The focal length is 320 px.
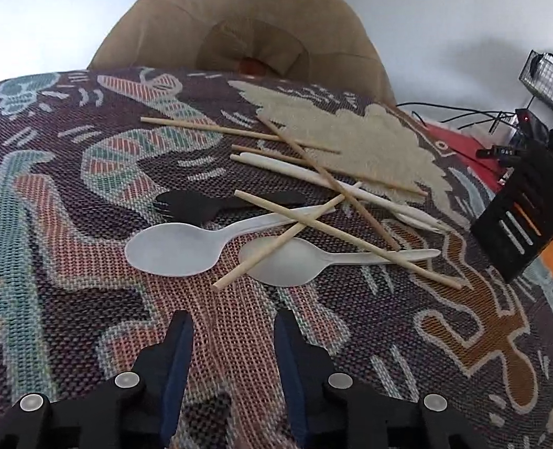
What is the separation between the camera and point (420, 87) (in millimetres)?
1003

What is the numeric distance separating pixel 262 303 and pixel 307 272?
3.6 cm

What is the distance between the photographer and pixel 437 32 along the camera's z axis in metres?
0.88

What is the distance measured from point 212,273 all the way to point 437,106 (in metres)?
1.07

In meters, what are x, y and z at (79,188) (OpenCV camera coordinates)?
(-0.125, -0.024, 0.178)

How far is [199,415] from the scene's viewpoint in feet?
0.37

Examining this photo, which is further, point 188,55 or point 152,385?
point 188,55

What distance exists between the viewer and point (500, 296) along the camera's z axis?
0.782ft

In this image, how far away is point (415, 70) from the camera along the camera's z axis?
100.9 centimetres

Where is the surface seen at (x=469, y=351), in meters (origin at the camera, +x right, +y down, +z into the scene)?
(0.138, 0.085, 0.182)

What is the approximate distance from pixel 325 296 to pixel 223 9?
0.54 meters

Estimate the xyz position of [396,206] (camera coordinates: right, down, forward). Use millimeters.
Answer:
(100, -16, 255)

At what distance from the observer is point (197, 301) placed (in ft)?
0.50

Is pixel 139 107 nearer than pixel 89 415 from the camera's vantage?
No

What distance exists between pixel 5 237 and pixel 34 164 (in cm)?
7.2

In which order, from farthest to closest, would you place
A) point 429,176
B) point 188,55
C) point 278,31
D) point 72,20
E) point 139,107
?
1. point 72,20
2. point 278,31
3. point 188,55
4. point 429,176
5. point 139,107

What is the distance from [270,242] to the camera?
0.19 metres

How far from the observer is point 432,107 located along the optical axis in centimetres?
97.3

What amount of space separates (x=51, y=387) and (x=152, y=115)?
0.785 feet

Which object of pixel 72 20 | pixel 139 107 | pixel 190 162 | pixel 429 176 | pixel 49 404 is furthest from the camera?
pixel 72 20

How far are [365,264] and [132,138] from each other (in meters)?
0.20

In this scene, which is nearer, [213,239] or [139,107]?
[213,239]

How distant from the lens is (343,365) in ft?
0.49
